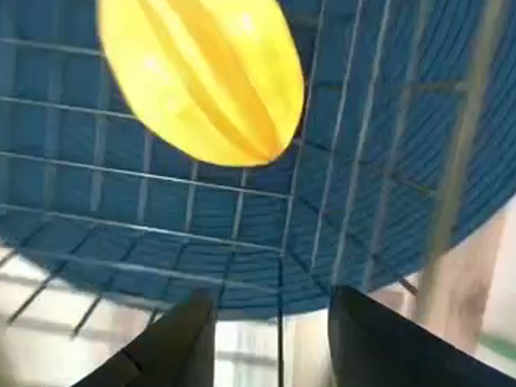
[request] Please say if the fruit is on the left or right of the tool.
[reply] Left.
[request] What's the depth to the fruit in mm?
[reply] 190 millimeters.
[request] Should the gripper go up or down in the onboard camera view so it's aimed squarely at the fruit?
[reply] Up.
